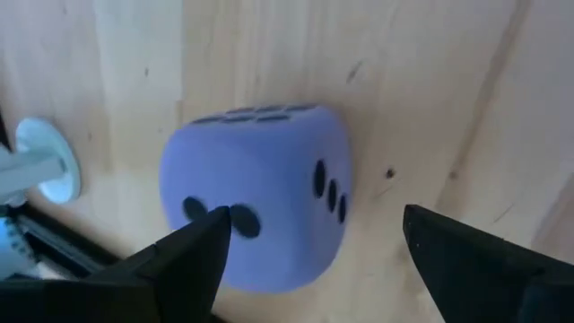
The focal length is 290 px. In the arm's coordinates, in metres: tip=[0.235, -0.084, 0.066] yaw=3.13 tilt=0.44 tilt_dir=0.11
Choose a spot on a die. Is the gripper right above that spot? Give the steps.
Die: pixel (256, 194)
Where the gripper would land: (361, 149)
Offset right in the image ≈ -0.028 m
Offset up in the image ≈ 0.001 m
Image right, in the arm's axes = (cos(yaw), sin(yaw)) = (cos(3.13), sin(3.13)) = (-1.000, 0.012)
Image up, in the arm's axes = (-sin(yaw), cos(yaw)) = (-0.012, -1.000)
Move = offset right * image right + offset up * image up = -0.028 * (-1.000, 0.012) + 0.001 * (-0.012, -1.000) = (0.028, -0.001) m
Goal = tip + move = (0.235, -0.084) + (0.028, -0.001) = (0.263, -0.085) m
Length of the move = sqrt(0.028^2 + (-0.001)^2) = 0.028 m
Lined up (within 0.02 m)? 0.028 >= 0.02, so no
